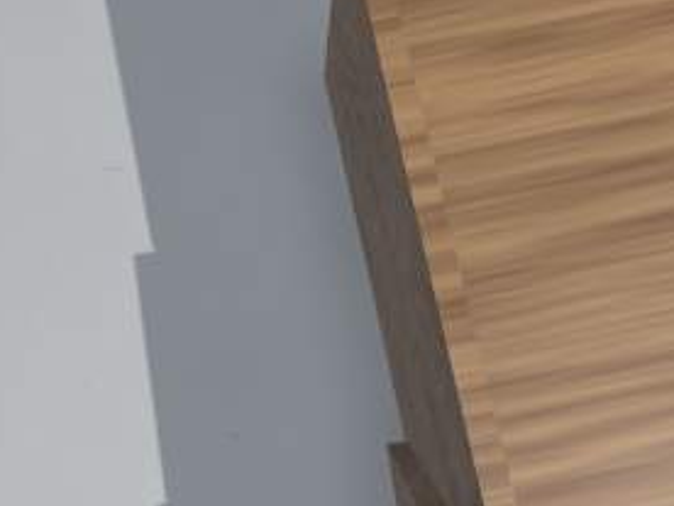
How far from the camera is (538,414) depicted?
268 millimetres

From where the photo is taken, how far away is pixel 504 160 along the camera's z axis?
26.9 cm

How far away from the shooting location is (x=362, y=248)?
0.52 meters

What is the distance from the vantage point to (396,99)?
0.879 feet

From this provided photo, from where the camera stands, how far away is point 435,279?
0.27m

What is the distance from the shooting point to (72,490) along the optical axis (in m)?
0.51

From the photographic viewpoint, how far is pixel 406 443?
0.51 meters

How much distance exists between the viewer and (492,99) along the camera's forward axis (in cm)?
26.9
